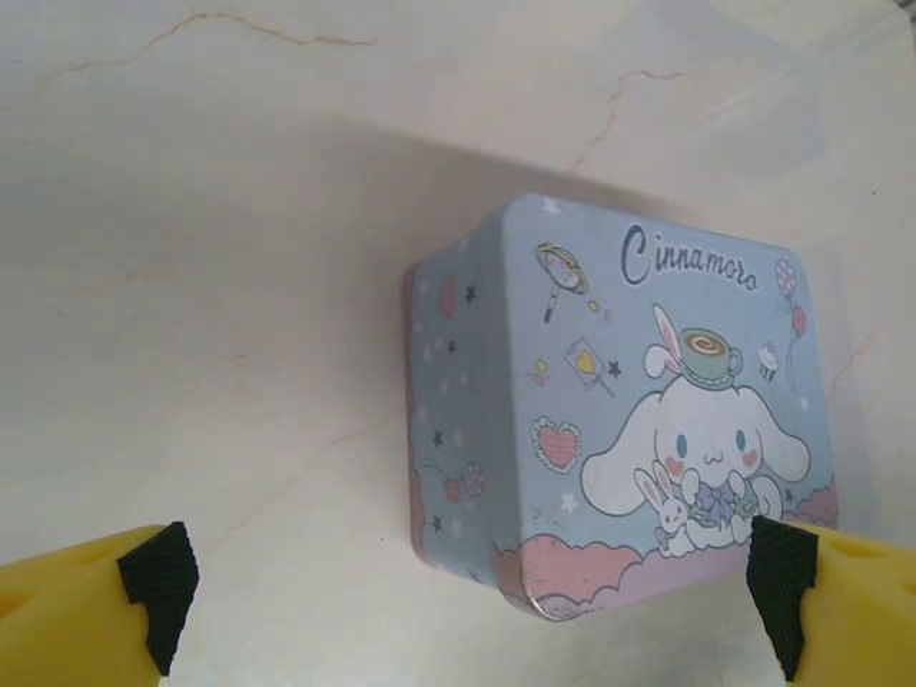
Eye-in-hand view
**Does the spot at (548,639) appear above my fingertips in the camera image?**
no

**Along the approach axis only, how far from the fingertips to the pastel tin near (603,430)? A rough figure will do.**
0.08 meters

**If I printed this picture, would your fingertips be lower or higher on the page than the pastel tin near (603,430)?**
lower

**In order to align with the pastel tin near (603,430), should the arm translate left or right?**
right

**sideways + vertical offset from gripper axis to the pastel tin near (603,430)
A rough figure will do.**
0.04 meters to the right; 0.03 meters down

